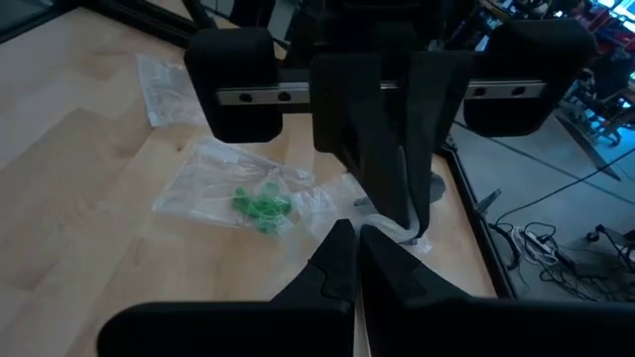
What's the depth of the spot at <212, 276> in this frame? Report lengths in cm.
Roughly 30.9 cm from the viewpoint.
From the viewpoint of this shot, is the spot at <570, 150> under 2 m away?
no
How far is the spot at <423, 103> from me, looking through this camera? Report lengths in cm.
The camera is 14.5 cm from the spot at <423, 103>.
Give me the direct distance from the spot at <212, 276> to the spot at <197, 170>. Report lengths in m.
Around 0.136 m.
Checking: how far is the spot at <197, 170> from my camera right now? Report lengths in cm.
Roughly 38.4 cm.
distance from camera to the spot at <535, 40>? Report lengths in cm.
The camera is 15.1 cm from the spot at <535, 40>.
